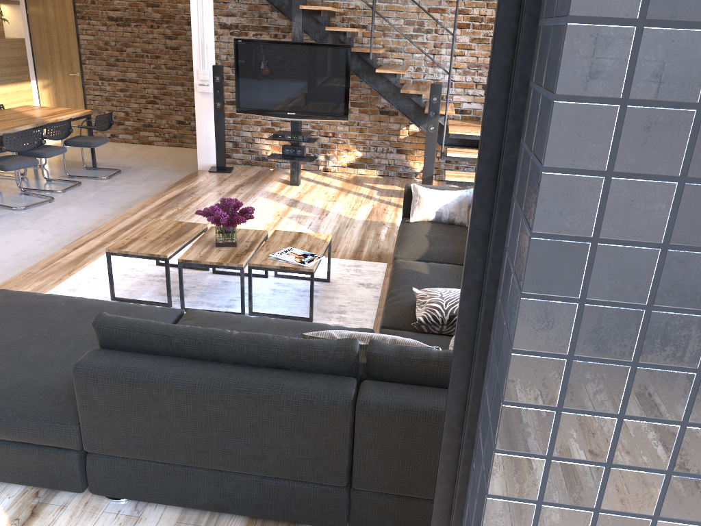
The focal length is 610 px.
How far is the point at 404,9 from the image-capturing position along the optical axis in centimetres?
583

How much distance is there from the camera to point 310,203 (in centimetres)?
617

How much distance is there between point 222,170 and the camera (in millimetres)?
7221

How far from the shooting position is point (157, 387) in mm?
2032

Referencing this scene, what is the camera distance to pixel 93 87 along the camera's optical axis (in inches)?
367

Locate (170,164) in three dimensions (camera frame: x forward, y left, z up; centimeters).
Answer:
(840, 249, 150)

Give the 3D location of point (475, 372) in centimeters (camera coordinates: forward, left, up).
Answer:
(65, -13, -11)

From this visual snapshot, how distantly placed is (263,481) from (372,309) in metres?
1.91

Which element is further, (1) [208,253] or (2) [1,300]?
(1) [208,253]

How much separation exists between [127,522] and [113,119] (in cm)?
849

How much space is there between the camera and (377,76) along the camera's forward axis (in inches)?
259

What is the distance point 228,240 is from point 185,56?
616 centimetres

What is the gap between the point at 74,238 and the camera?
18.0 feet

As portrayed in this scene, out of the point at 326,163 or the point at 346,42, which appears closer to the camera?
the point at 346,42

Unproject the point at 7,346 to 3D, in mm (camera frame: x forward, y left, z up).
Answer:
(2539, 1433, -309)

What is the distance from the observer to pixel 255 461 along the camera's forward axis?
2090mm

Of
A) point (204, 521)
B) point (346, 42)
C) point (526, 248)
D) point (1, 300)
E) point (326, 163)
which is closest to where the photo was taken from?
point (526, 248)

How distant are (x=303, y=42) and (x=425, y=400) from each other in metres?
4.97

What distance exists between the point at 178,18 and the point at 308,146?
320 centimetres

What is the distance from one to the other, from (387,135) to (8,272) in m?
4.33

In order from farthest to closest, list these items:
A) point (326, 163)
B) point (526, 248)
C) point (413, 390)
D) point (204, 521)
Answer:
point (326, 163) > point (204, 521) > point (413, 390) > point (526, 248)

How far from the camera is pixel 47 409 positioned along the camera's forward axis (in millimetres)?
2192

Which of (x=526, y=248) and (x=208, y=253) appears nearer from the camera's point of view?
(x=526, y=248)
